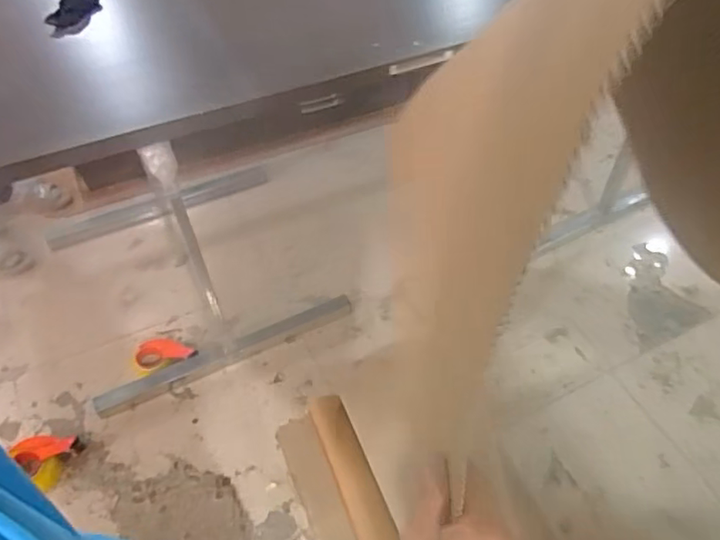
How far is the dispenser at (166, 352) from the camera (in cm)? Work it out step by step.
Edges: (135, 363), (194, 346)
Physical span ~ 18.4 cm
Span in the image = sqrt((194 - 135)**2 + (363 - 346)**2) = 61 px
Focal length ~ 570 px
Distance = focal length * physical span / span in the image = 570 * 18.4 / 61 = 171.9 cm
